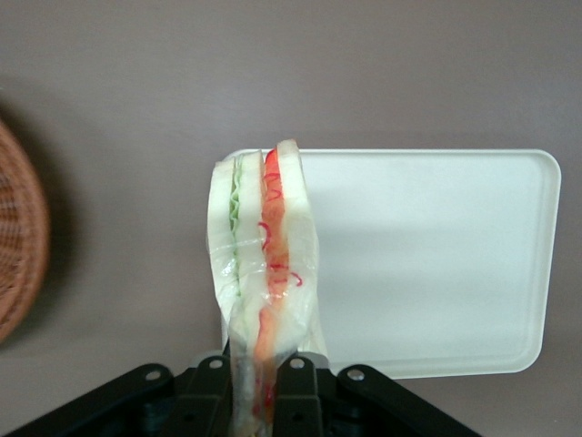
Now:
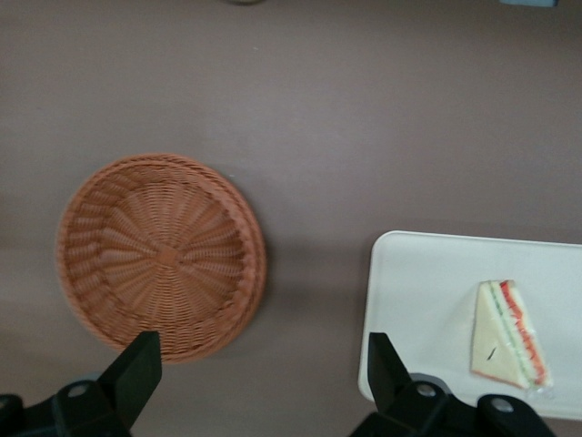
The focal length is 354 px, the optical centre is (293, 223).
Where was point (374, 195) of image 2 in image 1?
[214, 102]
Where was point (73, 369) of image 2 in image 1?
out of view
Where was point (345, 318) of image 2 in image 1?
[197, 279]
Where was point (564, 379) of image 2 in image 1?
[485, 325]
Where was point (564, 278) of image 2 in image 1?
[477, 196]
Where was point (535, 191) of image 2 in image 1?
[432, 81]
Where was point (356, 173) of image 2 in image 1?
[183, 72]
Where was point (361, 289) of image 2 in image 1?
hidden
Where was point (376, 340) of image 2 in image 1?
on the gripper
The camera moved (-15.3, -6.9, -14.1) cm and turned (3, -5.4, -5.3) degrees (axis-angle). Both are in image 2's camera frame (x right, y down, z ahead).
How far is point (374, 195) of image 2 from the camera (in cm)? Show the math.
In image 1: (214, 102)
Lens distortion: small
Corrected for the turn = (214, 102) rotated by (-3, 5.4, 5.3) degrees = (260, 119)
Parallax in x = 260 - 374 = -114 px
Pixels from centre = 260 - 293 = -33 px
Depth = (focal length * move right - pixels from centre * move ahead) / parallax = (354 * (-15.3) - (-33) * (-14.1)) / (-114) = (-5416.2 - 465.3) / (-114) = -5881.5 / (-114) = 51.6 cm
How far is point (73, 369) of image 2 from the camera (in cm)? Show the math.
In image 1: out of view, so can't triangulate
Estimated depth: about 56.1 cm
